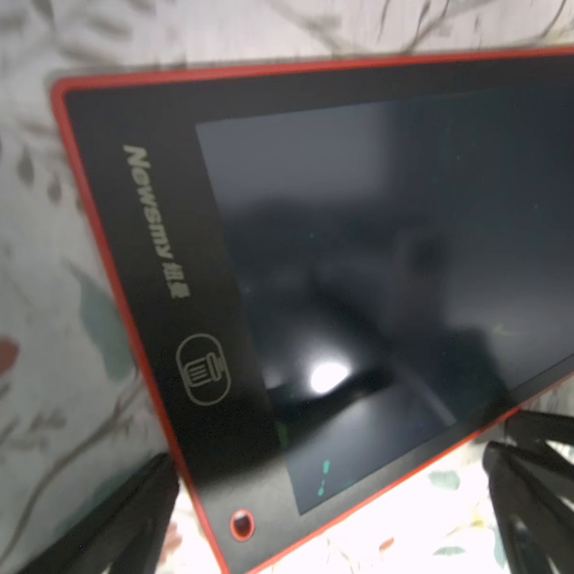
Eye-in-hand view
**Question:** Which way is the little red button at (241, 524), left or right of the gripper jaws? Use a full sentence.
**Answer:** For alignment with the little red button at (241, 524), the direction of travel is left.

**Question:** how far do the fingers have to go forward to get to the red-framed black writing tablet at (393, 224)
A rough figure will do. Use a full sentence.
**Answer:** To be level with the red-framed black writing tablet at (393, 224), the gripper must still advance 4 cm.

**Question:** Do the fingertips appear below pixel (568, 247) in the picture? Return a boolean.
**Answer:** True.

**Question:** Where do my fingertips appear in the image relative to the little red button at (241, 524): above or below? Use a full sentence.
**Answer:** The fingertips appear above the little red button at (241, 524) in the image.

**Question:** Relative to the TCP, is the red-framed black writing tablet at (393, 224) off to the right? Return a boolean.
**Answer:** True

